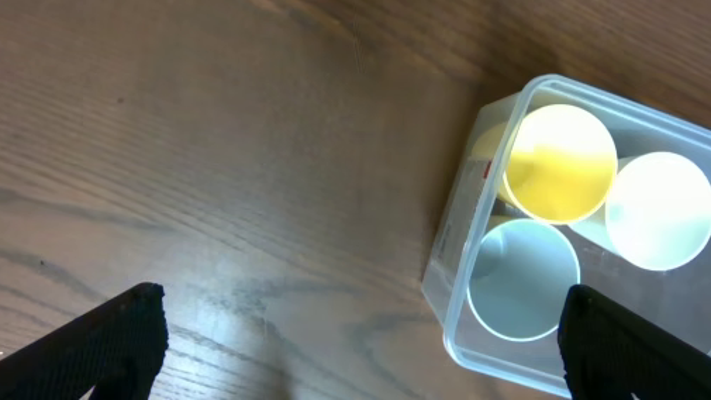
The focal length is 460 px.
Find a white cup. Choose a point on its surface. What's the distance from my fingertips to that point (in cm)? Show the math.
Where the fingertips would meet: at (351, 311), depth ~ 9.5 cm
White cup: at (655, 219), depth ~ 29.1 cm
Forward = object depth - fingertip depth = 29.1 - 9.5 = 19.6 cm
Right of the fingertips ~ 19.3 cm
Down from the fingertips ~ 1.1 cm
Distance = sqrt(forward**2 + right**2 + down**2) = sqrt(19.6**2 + 19.3**2 + 1.1**2) = 27.5 cm
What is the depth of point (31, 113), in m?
0.328
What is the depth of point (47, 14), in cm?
32.8
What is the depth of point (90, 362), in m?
0.071
